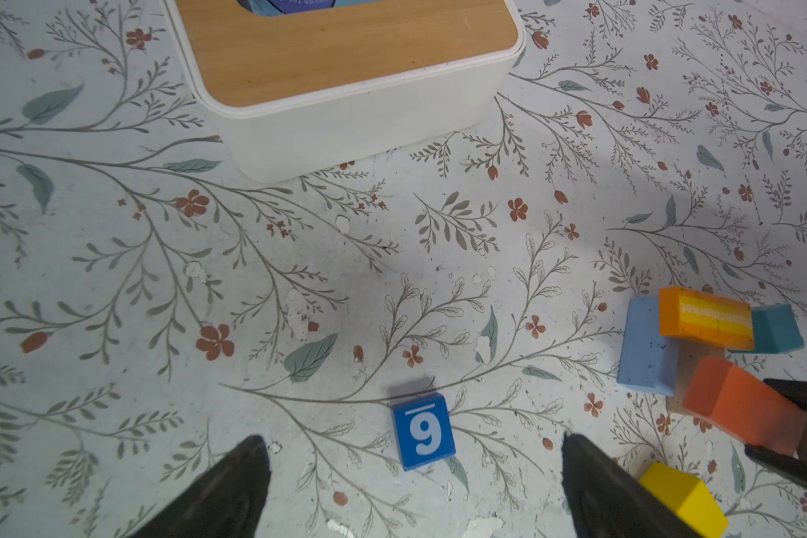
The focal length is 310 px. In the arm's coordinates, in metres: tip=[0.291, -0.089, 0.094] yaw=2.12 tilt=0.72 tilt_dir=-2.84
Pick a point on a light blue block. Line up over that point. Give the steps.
Light blue block: at (650, 352)
Where the gripper would land: (383, 405)
Error right in the image ≈ 0.171 m
Error up in the image ≈ 0.027 m
Image right, in the arm's axes = (cos(yaw), sin(yaw)) = (cos(2.12), sin(2.12)) = (-0.522, 0.853)
Image up, in the arm's axes = (-sin(yaw), cos(yaw)) = (-0.853, -0.522)
Move = error right × image right + error up × image up = 0.171 × (-0.522, 0.853) + 0.027 × (-0.853, -0.522) = (-0.112, 0.132) m
Target = tip + move = (0.291, -0.089) + (-0.112, 0.132) = (0.179, 0.043) m
Length of the move = √((-0.112)² + 0.132²) = 0.173 m
Lined up before the move (within 0.02 m)? 0.173 ≥ 0.02, so no
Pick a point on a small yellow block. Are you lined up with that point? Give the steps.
Small yellow block: at (681, 491)
Where the gripper would land: (383, 405)
Error right in the image ≈ 0.175 m
Error up in the image ≈ -0.049 m
Image right, in the arm's axes = (cos(yaw), sin(yaw)) = (cos(2.12), sin(2.12)) = (-0.522, 0.853)
Image up, in the arm's axes = (-sin(yaw), cos(yaw)) = (-0.853, -0.522)
Move = error right × image right + error up × image up = 0.175 × (-0.522, 0.853) + (-0.049) × (-0.853, -0.522) = (-0.050, 0.175) m
Target = tip + move = (0.291, -0.089) + (-0.050, 0.175) = (0.241, 0.086) m
Length of the move = √((-0.050)² + 0.175²) = 0.182 m
Lined up (within 0.02 m)? 0.182 ≥ 0.02, so no
